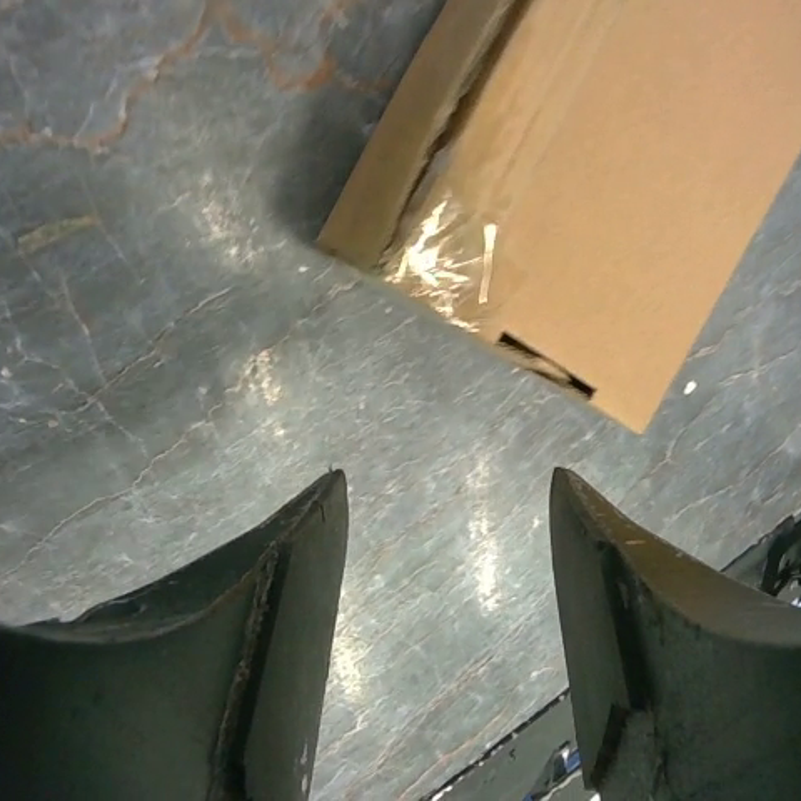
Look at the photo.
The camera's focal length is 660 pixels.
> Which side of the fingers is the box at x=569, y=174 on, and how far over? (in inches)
1.2 right
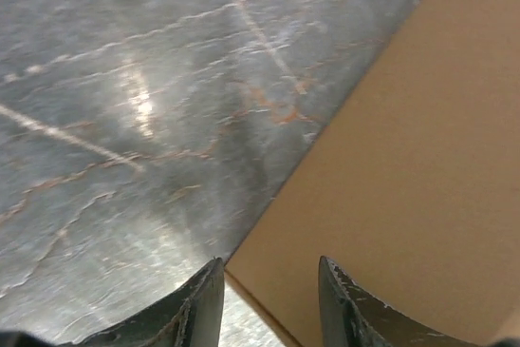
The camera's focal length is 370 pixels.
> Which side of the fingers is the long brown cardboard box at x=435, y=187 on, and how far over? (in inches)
2.6 right
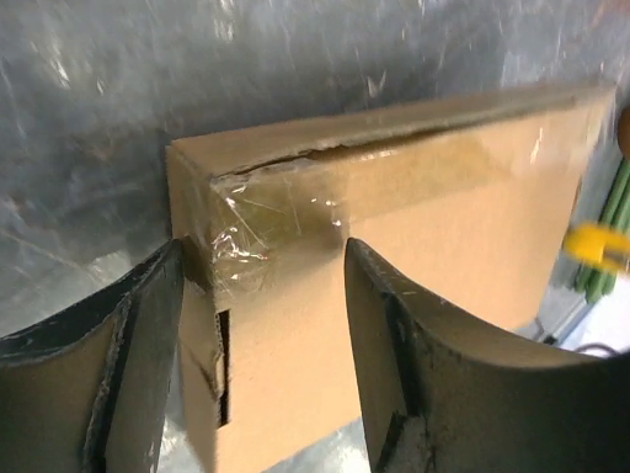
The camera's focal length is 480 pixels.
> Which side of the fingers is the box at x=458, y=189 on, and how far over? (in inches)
2.8 right
